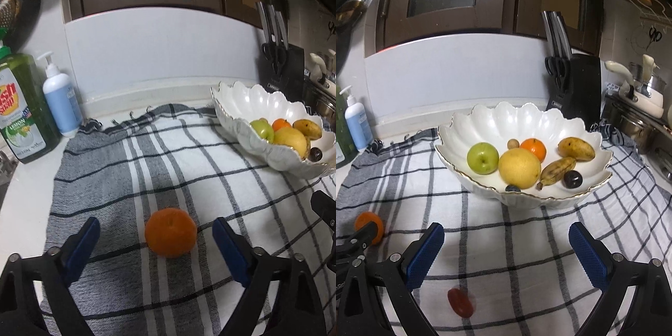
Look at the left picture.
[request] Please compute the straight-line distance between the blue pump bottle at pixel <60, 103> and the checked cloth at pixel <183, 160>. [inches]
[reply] 9.7 inches
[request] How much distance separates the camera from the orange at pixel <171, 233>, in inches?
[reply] 4.6 inches
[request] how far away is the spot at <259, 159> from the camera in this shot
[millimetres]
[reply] 225 millimetres
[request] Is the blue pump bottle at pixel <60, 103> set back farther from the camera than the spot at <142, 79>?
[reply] no
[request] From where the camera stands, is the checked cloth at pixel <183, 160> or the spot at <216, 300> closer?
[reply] the spot at <216, 300>
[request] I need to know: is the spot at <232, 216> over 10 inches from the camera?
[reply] no
